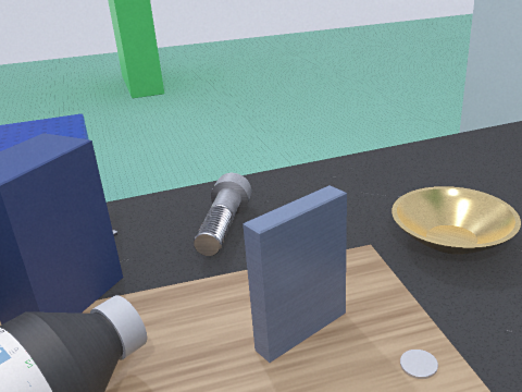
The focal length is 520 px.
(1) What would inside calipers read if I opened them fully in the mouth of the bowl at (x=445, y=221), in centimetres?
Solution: 8.2 cm
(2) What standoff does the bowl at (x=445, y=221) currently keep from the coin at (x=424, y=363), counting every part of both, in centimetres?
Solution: 8.1 cm
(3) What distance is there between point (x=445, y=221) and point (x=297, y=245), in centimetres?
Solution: 18.0 cm
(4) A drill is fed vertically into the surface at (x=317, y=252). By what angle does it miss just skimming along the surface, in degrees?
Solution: 0 deg
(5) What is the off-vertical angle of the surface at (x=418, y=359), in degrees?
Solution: 90 deg
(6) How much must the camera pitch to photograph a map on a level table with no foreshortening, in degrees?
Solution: 63 deg
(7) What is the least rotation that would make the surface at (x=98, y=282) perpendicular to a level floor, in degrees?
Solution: 0 deg
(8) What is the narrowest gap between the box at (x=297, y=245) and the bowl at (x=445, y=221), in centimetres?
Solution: 7.2 cm
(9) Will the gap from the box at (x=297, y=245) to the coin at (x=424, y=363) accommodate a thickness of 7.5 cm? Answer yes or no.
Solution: no
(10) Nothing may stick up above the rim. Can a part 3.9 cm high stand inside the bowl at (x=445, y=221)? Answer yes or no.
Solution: no
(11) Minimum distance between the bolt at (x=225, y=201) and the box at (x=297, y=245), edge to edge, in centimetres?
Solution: 8.6 cm
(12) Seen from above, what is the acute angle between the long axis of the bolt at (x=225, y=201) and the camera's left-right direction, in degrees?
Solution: 80 deg
